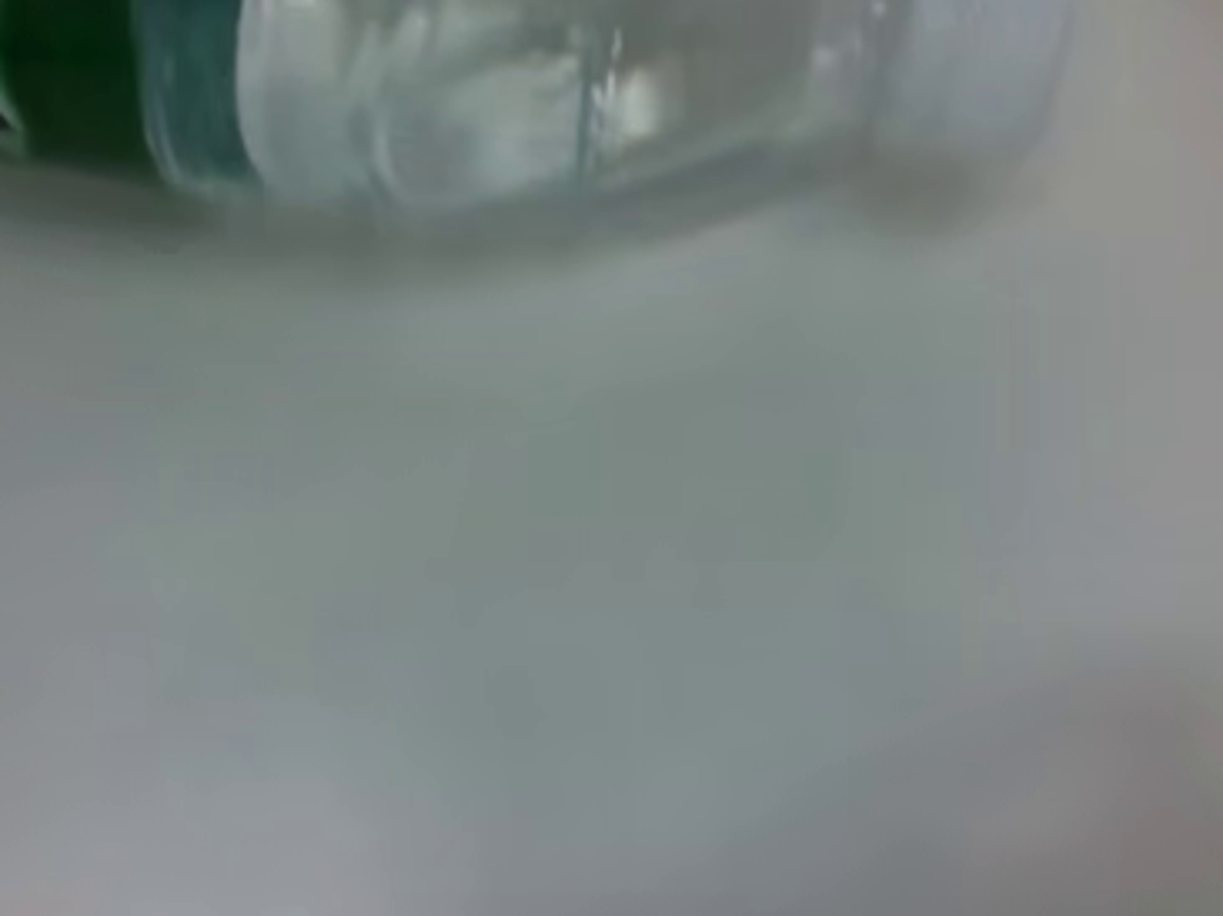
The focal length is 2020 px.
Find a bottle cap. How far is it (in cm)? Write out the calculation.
Location: (977, 68)
Endpoints: (909, 8), (1067, 35)
Apparent size = sqrt((1067 - 909)^2 + (35 - 8)^2) = 160 px
Physical size: about 1.7 cm
Distance = focal length * physical size / apparent size = 2020 * 1.7 / 160 = 21.5 cm
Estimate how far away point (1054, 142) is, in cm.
25.6
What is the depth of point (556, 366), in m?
0.247
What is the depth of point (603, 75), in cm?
22.8
